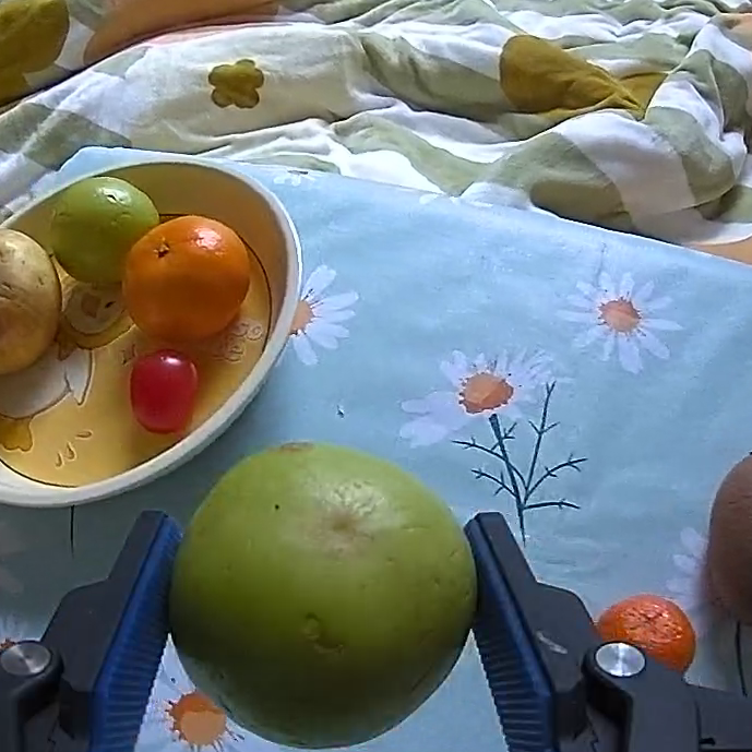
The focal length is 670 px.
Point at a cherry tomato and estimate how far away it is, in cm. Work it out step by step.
Location: (165, 381)
Endpoints: (154, 431), (170, 351)
Size in the image = sqrt((170 - 154)^2 + (431 - 351)^2) = 82 px
True size: about 3.4 cm
Depth = focal length * true size / size in the image = 670 * 3.4 / 82 = 27.8 cm
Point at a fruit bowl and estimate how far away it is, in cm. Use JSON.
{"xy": [44, 436], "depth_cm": 29.3}
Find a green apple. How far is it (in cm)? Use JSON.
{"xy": [323, 594], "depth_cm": 8.9}
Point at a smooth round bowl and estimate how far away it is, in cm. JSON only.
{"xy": [183, 184], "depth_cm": 34.3}
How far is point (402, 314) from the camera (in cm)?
30.4
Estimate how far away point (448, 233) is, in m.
0.328
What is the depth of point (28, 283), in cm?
28.3
